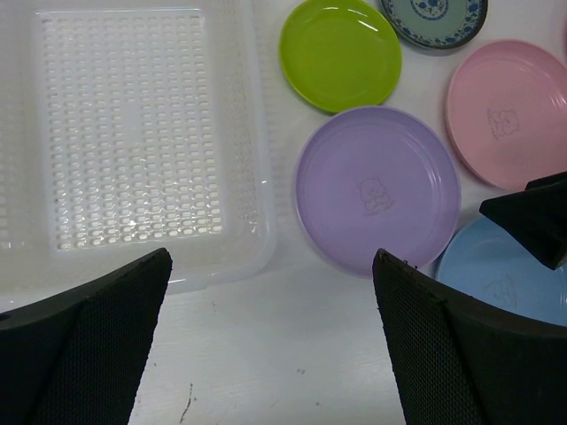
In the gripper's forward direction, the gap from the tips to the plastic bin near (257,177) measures 13 cm.
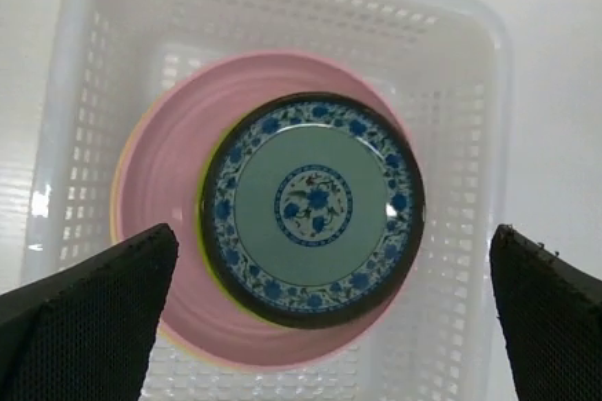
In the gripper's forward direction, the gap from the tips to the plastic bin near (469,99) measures 19 cm.
